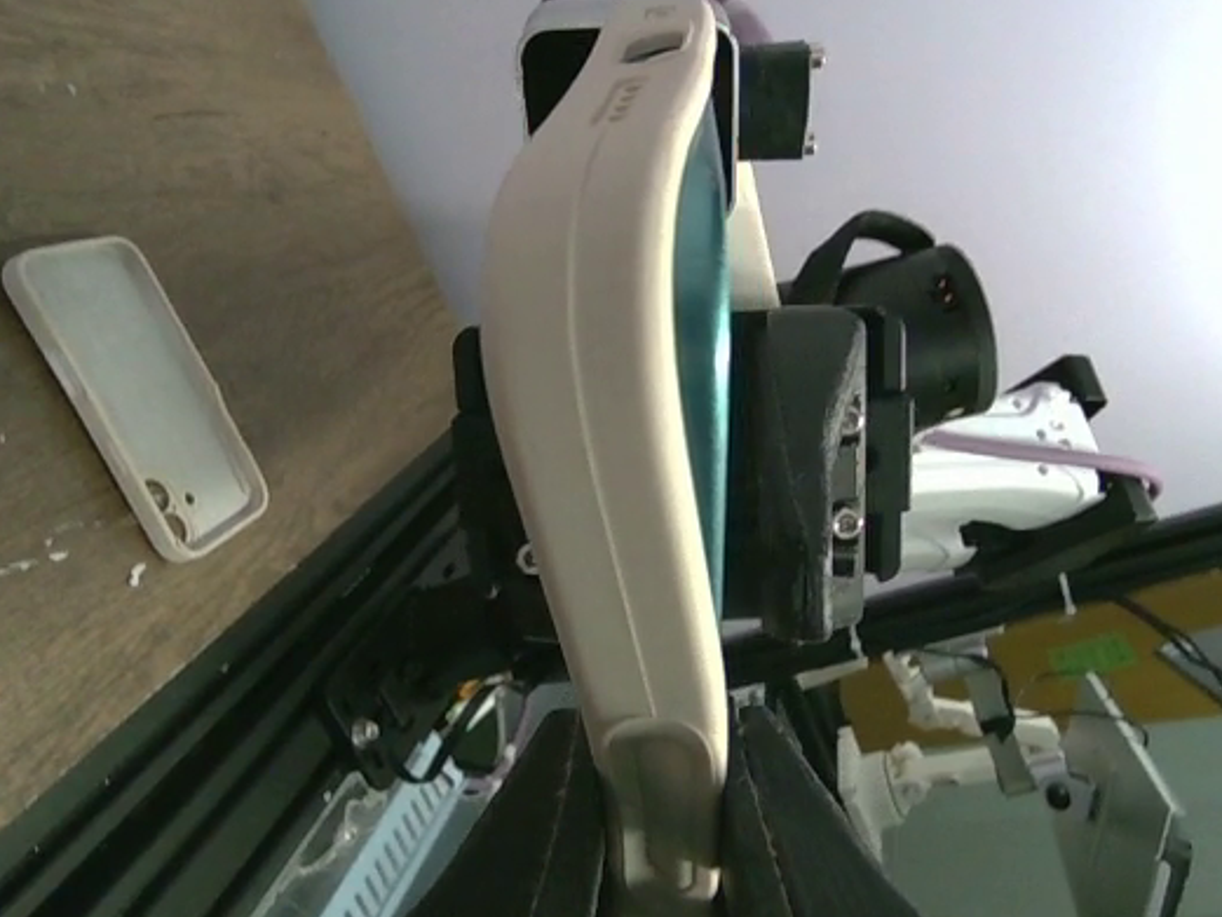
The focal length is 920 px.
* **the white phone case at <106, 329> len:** 15.3 centimeters
